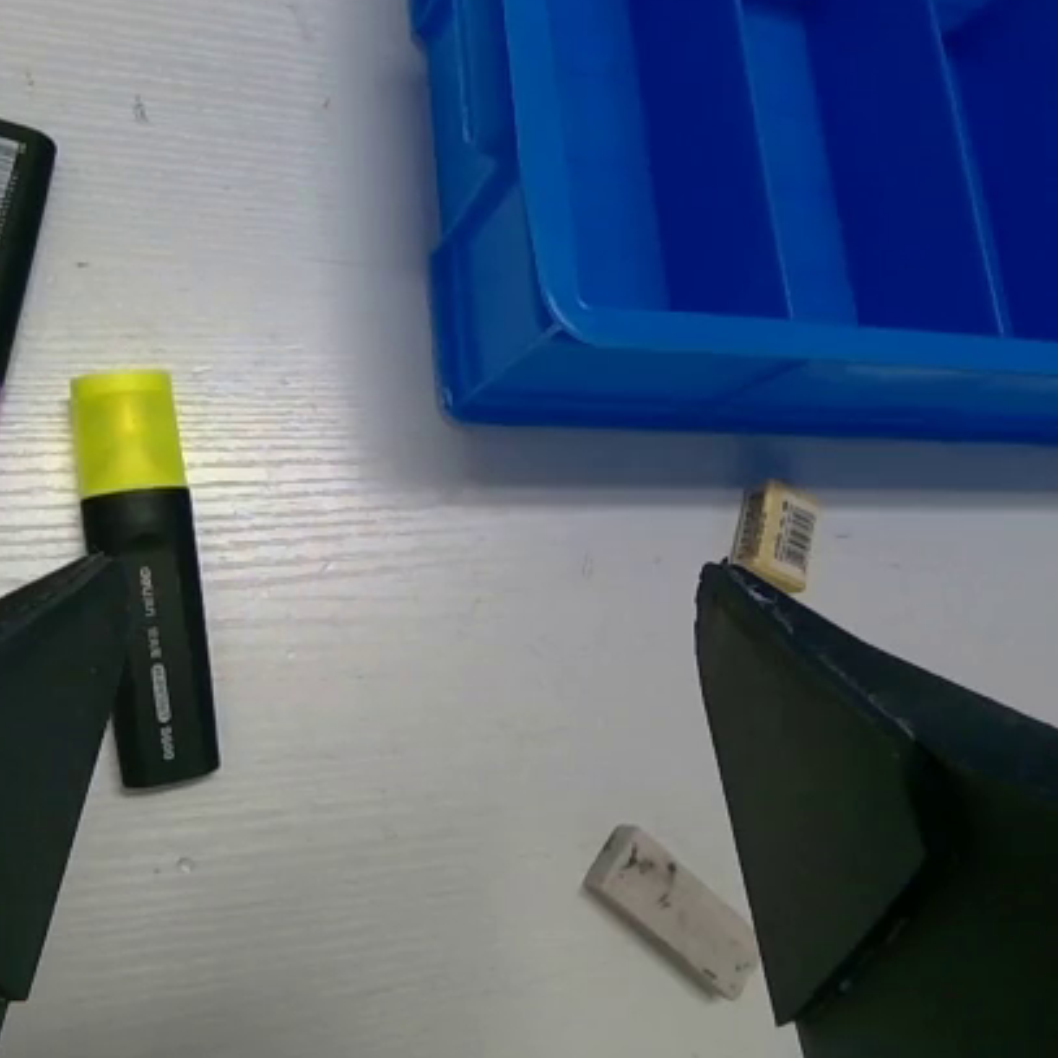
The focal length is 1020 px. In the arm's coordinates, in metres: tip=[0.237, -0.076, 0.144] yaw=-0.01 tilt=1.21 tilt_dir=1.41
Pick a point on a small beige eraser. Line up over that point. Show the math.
Small beige eraser: at (638, 879)
Where the gripper would land: (227, 669)
Error right in the image ≈ 0.121 m
Error up in the image ≈ -0.055 m
Image right, in the arm's axes = (cos(yaw), sin(yaw)) = (cos(-0.01), sin(-0.01)) = (1.000, -0.010)
Image up, in the arm's axes = (-sin(yaw), cos(yaw)) = (0.010, 1.000)
Move = error right × image right + error up × image up = 0.121 × (1.000, -0.010) + (-0.055) × (0.010, 1.000) = (0.120, -0.056) m
New position = tip + move = (0.237, -0.076) + (0.120, -0.056) = (0.357, -0.132) m
Length of the move = √(0.120² + (-0.056)²) = 0.132 m
Lined up before the move (within 0.02 m)? 0.132 ≥ 0.02, so no
